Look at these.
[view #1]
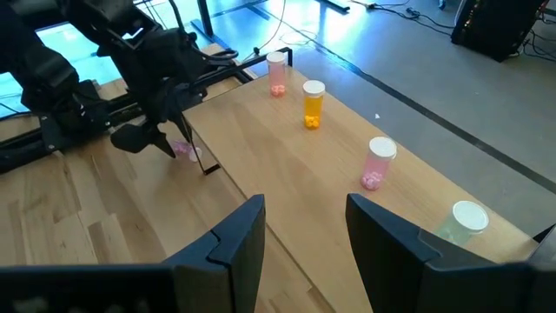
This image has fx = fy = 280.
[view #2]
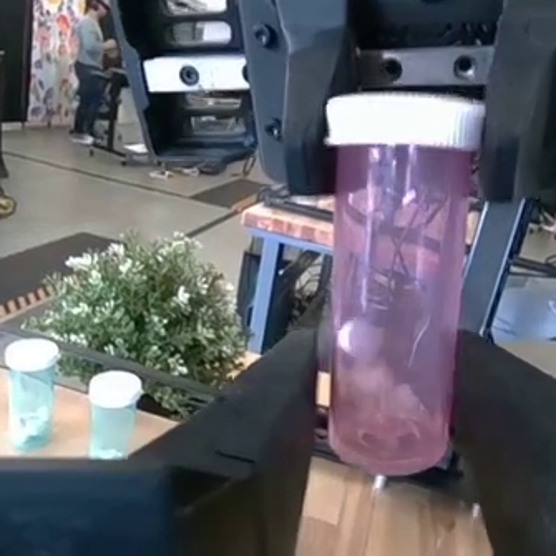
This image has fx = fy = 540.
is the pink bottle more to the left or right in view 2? right
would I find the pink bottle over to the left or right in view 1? right
